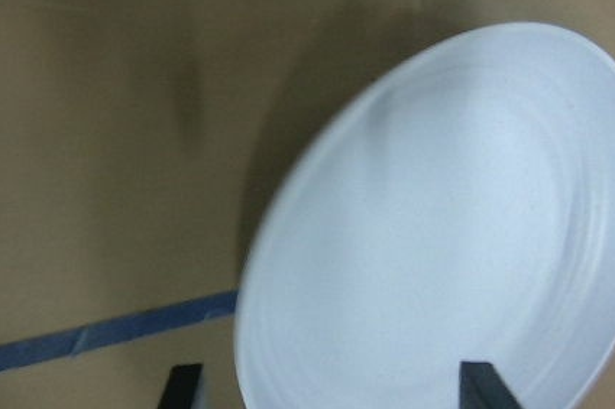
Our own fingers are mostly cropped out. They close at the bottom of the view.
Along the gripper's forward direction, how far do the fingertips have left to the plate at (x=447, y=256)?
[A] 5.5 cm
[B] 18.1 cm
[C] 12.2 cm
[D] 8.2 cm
[C] 12.2 cm
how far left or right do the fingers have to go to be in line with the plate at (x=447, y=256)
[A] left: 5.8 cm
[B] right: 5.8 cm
[B] right: 5.8 cm
